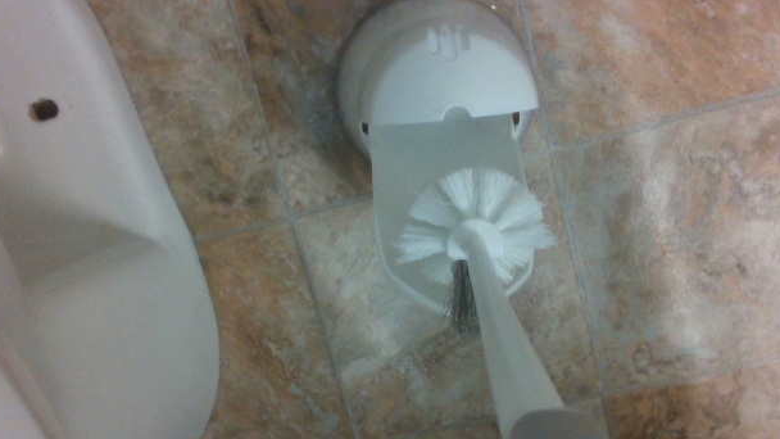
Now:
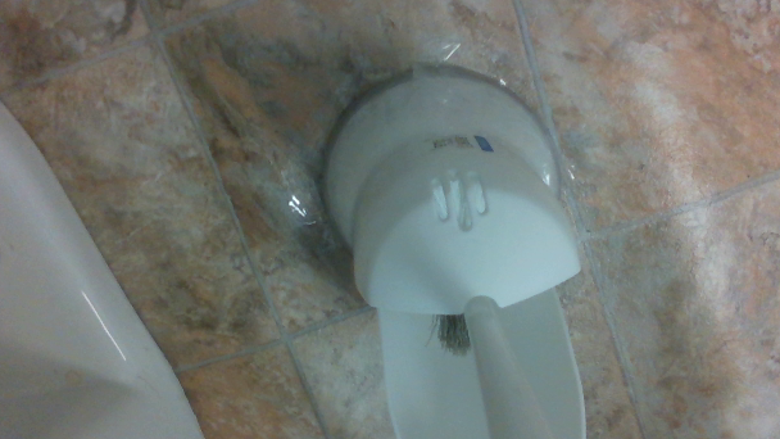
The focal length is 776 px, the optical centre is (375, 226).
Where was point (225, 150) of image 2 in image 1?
[257, 45]
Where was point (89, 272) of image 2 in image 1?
[132, 137]
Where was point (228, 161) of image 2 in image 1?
[259, 54]
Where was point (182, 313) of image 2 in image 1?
[205, 187]
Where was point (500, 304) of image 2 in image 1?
[472, 115]
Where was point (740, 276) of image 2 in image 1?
[680, 194]
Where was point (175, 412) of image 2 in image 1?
[190, 270]
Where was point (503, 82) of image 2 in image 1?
[494, 8]
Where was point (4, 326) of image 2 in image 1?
[54, 177]
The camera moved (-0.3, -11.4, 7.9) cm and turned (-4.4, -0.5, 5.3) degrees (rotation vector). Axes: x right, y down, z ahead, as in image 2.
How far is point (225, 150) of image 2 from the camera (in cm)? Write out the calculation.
In image 1: (257, 45)
Lens distortion: small
With the camera's turn undone = (257, 45) rotated by (4.4, 0.5, -5.3) degrees = (242, -7)
Disparity in y = -7 − 150 = -157 px
Pixels from centre = -7 − 226 = -233 px
Depth = (focal length × move down − pixels from centre × move ahead) / disparity = (776 × (-11.4) − (-233) × 7.9) / (-157) = (-8846.4 − (-1840.7)) / (-157) = -7005.7 / (-157) = 44.6 cm
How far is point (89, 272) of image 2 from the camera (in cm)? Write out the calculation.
In image 1: (132, 137)
Lens distortion: small
With the camera's turn undone = (132, 137) rotated by (4.4, 0.5, -5.3) degrees = (127, 99)
Disparity in y = 99 − 272 = -173 px
Pixels from centre = 99 − 226 = -127 px
Depth = (focal length × move down − pixels from centre × move ahead) / disparity = (776 × (-11.4) − (-127) × 7.9) / (-173) = (-8846.4 − (-1003.3)) / (-173) = -7843.1 / (-173) = 45.3 cm
